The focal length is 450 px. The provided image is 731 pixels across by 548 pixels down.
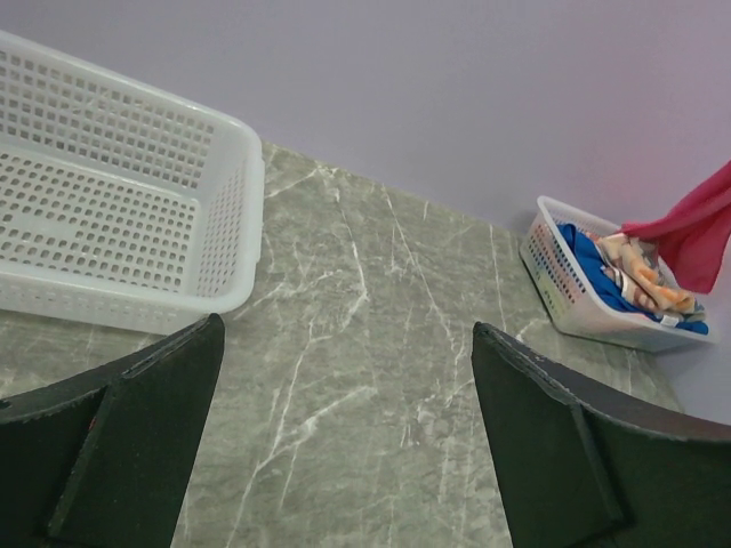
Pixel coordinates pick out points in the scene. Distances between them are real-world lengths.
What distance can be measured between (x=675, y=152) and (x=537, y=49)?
36.5 centimetres

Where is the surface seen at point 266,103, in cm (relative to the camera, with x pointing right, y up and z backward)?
(-14.0, 25.1, -64.3)

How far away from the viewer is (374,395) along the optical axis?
0.48 metres

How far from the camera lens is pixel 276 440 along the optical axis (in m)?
0.40

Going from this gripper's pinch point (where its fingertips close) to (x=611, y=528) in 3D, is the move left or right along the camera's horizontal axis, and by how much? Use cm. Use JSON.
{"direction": "right", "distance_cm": 4.4}

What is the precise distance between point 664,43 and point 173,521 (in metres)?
0.82

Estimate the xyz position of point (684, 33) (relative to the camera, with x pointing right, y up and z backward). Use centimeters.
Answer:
(45.7, 34.6, -63.0)

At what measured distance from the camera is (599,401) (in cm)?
8.2

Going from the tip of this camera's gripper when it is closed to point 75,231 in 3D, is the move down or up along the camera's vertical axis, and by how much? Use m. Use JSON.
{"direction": "up", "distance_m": 0.062}

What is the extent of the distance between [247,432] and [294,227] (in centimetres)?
28.2

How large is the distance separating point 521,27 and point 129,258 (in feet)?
1.88

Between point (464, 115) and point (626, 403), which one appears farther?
point (464, 115)

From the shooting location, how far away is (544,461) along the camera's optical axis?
0.09 meters

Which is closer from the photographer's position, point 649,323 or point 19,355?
point 19,355

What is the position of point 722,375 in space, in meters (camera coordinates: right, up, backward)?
(0.626, -0.171, -0.772)

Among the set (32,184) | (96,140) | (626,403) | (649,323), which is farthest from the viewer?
(649,323)

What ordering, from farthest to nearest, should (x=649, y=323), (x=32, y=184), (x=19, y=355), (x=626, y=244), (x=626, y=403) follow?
(x=626, y=244) → (x=649, y=323) → (x=32, y=184) → (x=19, y=355) → (x=626, y=403)

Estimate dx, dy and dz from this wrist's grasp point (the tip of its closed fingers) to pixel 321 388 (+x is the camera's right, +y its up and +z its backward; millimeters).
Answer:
(-37, -96, -305)

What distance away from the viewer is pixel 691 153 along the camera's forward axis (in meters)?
0.80

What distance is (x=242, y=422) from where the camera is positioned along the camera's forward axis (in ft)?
1.29

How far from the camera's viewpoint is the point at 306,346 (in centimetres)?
47.8

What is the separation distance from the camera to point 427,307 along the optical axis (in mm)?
615

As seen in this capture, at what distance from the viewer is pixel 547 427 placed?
0.289 ft

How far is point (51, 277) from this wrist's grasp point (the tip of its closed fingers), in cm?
23.5

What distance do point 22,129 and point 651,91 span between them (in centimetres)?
84.5

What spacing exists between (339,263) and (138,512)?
0.50 m

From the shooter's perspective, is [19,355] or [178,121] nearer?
[19,355]
